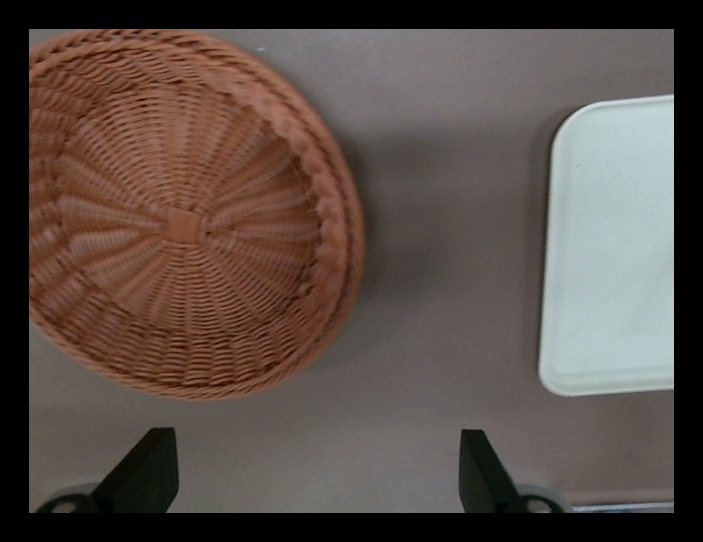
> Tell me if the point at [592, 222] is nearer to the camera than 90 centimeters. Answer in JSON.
{"estimate": true}
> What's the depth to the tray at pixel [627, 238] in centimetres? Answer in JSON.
{"estimate_cm": 39.9}
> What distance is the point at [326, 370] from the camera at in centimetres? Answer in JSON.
{"estimate_cm": 46.6}
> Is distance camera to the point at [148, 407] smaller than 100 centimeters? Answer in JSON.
{"estimate": true}
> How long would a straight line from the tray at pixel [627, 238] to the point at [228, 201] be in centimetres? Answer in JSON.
{"estimate_cm": 33.2}
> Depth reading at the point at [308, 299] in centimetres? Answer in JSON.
{"estimate_cm": 40.5}
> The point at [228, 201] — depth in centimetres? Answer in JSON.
{"estimate_cm": 39.0}
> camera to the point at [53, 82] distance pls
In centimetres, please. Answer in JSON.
{"estimate_cm": 33.3}
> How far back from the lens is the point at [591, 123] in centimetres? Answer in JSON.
{"estimate_cm": 36.4}
